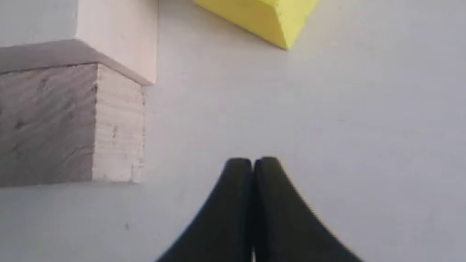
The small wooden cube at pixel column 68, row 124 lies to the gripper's left.
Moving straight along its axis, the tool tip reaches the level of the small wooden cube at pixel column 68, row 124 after 7.0 centimeters.
